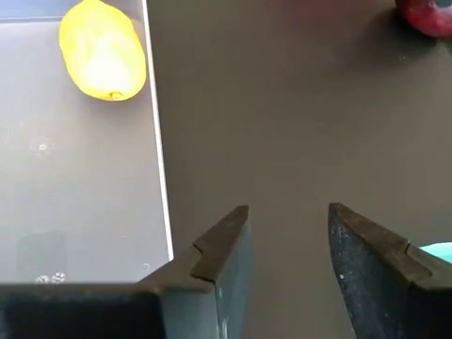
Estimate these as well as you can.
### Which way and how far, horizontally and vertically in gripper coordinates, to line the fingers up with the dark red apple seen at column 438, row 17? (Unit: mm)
166 millimetres to the right, 90 millimetres up

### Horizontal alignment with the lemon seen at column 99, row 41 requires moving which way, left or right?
Left

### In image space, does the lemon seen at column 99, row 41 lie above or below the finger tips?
Above

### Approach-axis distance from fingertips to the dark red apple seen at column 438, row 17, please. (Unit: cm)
About 23.0 centimetres

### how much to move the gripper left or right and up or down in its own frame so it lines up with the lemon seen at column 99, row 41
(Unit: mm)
115 millimetres to the left, 64 millimetres up

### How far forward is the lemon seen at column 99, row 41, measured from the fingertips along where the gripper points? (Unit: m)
About 0.125 metres

